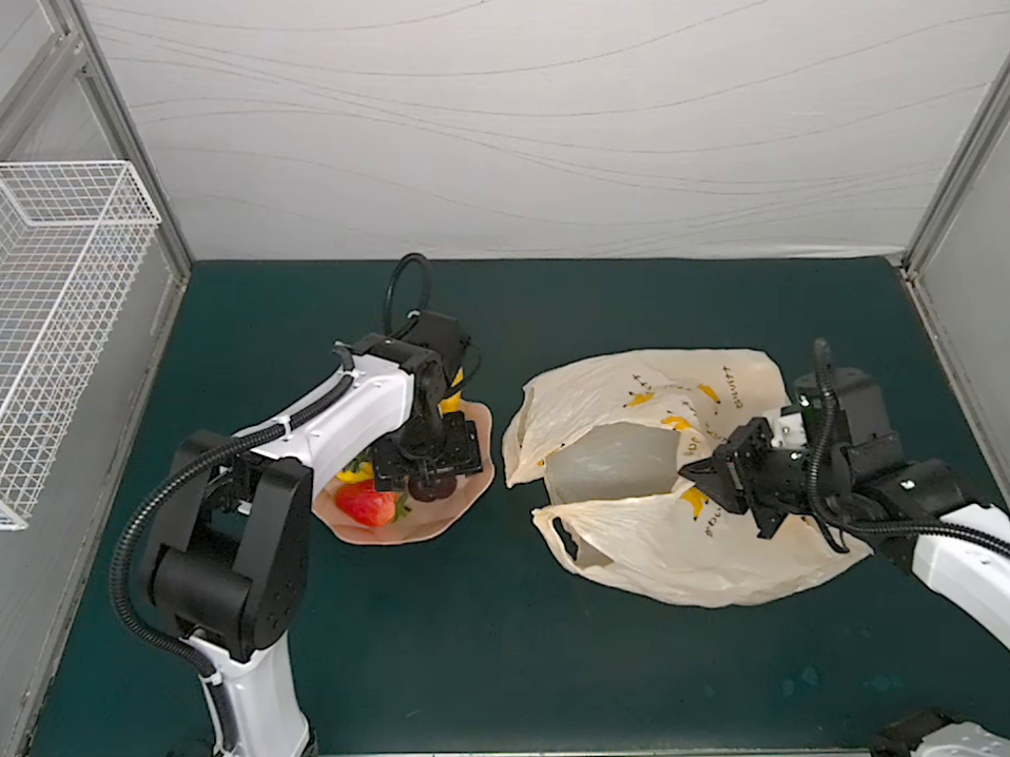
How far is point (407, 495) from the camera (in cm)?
93.6
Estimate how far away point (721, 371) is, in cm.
107.3
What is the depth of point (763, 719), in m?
0.81
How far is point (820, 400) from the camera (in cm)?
64.5
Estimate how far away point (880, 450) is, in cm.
63.6
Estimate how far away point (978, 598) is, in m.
0.53
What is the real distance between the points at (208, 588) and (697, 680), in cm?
55.7
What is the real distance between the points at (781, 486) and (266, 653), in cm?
45.2
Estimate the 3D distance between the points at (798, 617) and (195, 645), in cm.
65.4
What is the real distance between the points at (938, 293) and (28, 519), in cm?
126.4
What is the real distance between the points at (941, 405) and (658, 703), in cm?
59.8
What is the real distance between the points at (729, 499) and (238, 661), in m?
0.45
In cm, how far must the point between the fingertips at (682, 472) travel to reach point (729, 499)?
8.2
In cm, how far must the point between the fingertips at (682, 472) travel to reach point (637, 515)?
8.7
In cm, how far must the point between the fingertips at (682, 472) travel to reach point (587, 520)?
12.6
